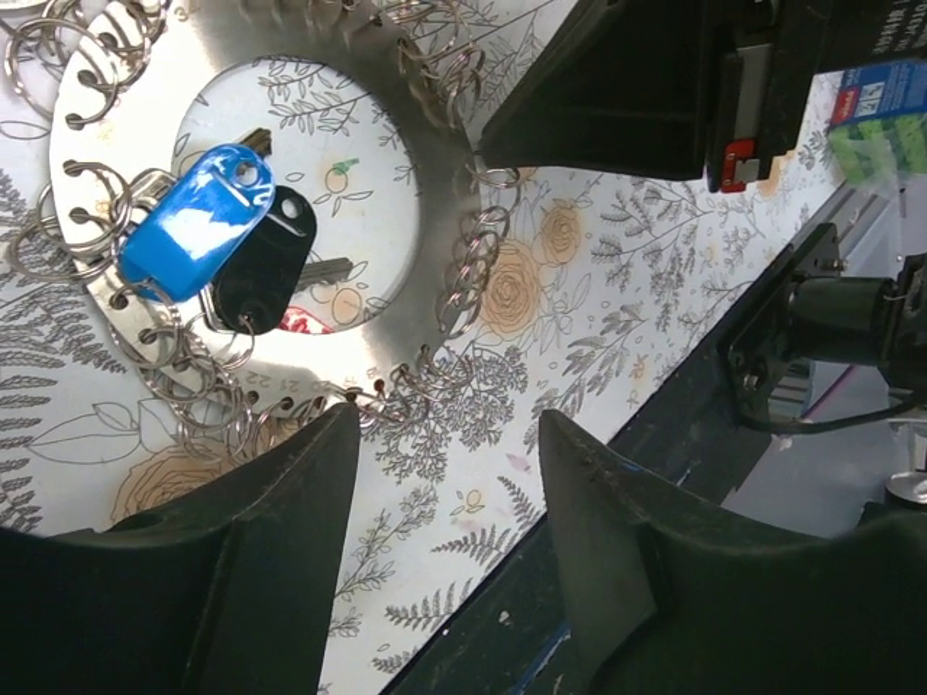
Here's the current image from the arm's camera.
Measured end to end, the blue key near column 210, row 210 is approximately 2 inches.
